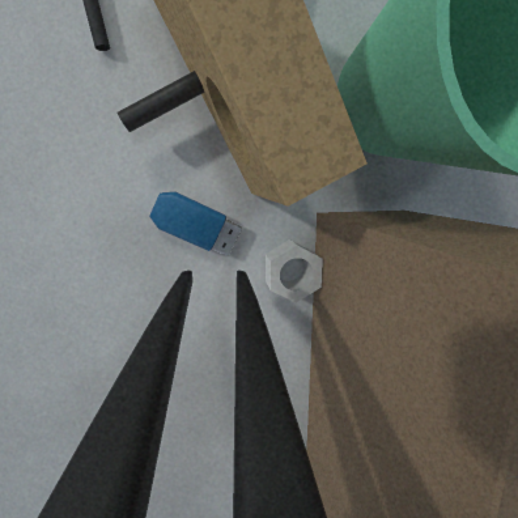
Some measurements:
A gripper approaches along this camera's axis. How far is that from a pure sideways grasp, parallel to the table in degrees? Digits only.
71
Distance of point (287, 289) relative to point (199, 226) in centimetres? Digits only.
5.2
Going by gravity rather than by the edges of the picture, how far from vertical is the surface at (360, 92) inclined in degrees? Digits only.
9
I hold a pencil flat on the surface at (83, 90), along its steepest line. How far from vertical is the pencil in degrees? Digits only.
90
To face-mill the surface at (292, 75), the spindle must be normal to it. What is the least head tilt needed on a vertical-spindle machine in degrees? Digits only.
0
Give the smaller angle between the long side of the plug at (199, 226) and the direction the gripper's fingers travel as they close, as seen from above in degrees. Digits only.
26
